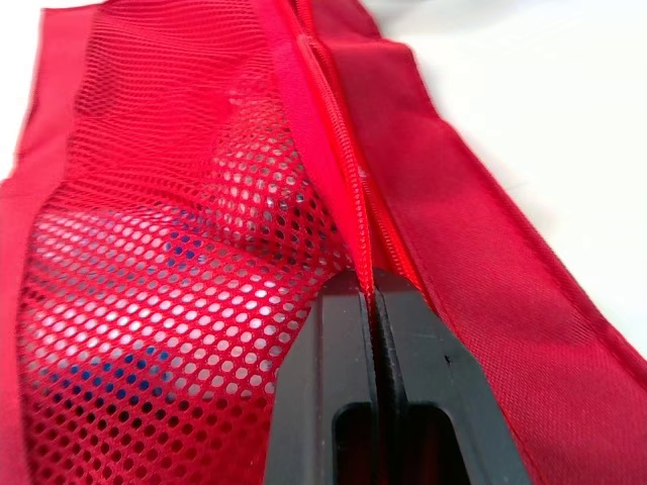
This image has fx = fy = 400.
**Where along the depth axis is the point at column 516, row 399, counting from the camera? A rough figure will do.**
It's about 9cm away.

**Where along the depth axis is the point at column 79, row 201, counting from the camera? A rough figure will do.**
It's about 14cm away.

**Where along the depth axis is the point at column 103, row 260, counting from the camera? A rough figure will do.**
It's about 12cm away.

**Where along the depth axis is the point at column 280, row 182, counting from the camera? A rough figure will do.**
It's about 11cm away.

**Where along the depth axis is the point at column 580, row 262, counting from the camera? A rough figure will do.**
It's about 10cm away.

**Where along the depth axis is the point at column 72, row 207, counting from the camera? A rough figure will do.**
It's about 14cm away.

